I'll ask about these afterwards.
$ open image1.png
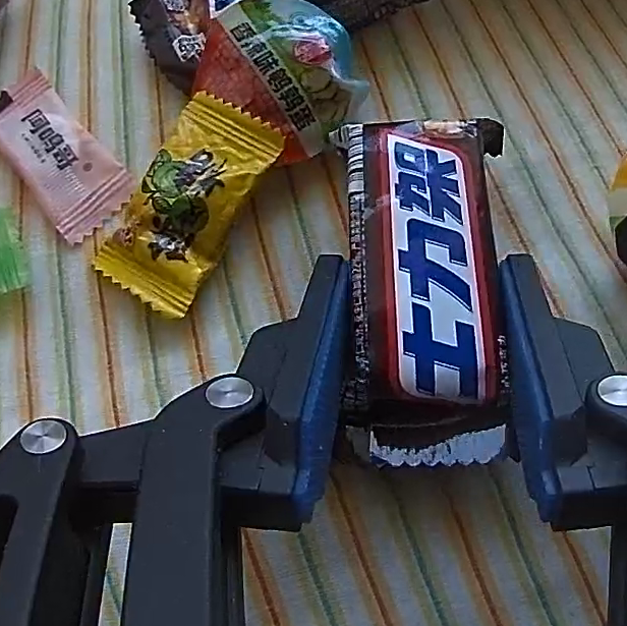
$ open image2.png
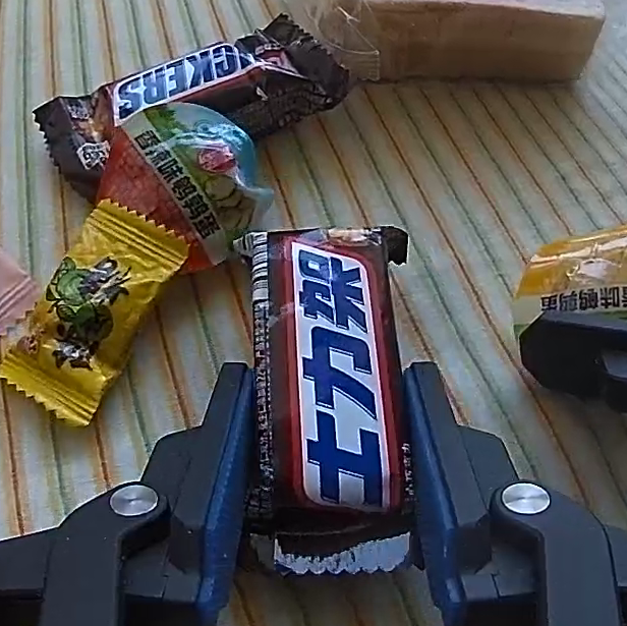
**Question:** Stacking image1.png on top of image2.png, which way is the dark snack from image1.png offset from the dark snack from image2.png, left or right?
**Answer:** Right

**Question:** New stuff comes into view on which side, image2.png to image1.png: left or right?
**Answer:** Left

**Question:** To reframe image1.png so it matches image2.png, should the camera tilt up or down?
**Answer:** Up

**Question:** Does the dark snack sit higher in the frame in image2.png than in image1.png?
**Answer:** No

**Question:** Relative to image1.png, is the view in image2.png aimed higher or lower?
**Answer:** Higher

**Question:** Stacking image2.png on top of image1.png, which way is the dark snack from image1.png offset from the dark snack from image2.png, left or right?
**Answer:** Right

